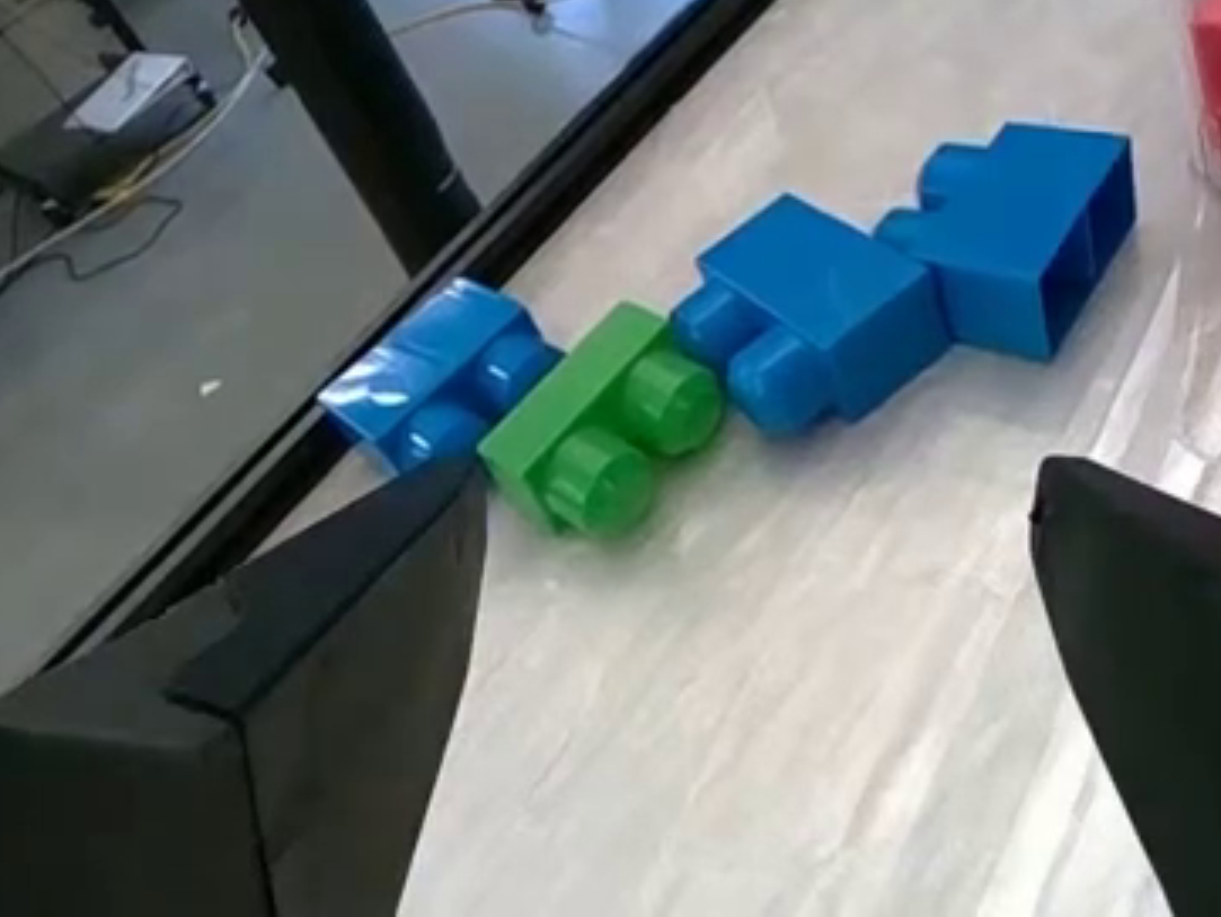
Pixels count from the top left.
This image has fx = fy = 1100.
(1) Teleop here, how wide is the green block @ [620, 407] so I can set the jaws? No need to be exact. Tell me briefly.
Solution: The estimated width of the green block @ [620, 407] is 0.06 m.
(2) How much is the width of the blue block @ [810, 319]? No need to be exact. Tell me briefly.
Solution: Edge to edge, the blue block @ [810, 319] spans 0.07 m.
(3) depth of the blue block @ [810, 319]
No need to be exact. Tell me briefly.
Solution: Measured from the camera, the blue block @ [810, 319] is 0.30 m away.
